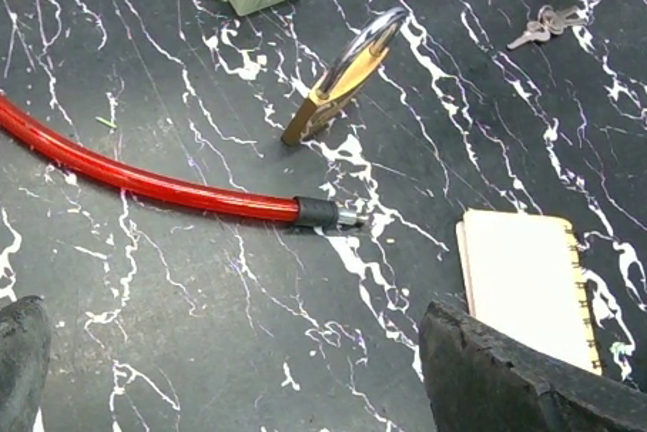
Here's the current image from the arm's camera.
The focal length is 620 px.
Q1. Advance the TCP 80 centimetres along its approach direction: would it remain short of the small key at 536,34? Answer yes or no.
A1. No

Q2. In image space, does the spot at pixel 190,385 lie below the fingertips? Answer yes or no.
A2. Yes

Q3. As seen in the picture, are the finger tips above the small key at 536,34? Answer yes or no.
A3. No

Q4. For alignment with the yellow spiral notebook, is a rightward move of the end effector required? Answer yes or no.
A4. Yes

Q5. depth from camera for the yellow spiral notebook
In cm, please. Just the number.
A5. 38.4

